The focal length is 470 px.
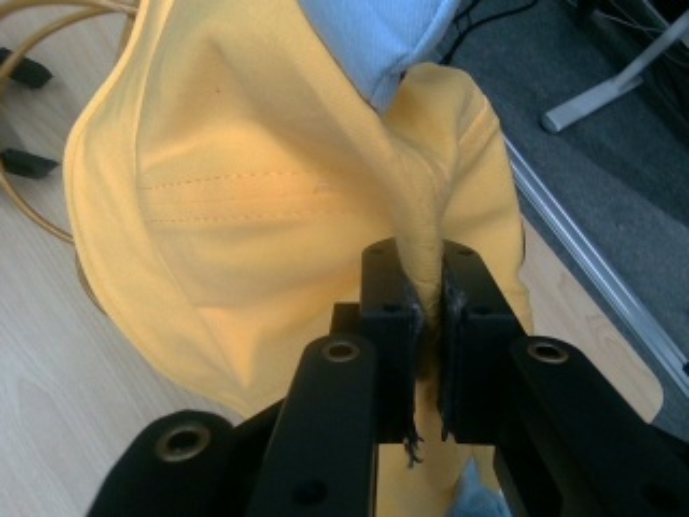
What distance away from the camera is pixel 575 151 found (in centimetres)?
138.7

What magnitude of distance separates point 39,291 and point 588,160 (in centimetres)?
144.7

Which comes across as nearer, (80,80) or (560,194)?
(80,80)

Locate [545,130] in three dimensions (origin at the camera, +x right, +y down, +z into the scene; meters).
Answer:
(0.615, -0.391, 1.392)

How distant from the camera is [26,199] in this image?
40.8 cm

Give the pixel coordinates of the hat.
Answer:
(237, 203)

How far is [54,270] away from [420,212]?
39.1 centimetres

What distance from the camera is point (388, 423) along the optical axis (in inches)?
3.24

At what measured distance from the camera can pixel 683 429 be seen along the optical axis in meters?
1.131

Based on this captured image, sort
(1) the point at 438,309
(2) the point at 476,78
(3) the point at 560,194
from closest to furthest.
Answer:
(1) the point at 438,309 → (3) the point at 560,194 → (2) the point at 476,78

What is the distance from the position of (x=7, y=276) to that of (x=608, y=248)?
135.9 cm

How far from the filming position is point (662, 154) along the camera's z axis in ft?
4.816

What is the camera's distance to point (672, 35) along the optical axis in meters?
1.298

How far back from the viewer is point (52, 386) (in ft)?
1.190

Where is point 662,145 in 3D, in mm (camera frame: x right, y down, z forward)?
(1053, -375, 1484)

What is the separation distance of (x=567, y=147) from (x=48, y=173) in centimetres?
137.4

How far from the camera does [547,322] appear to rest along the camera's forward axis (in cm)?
47.7
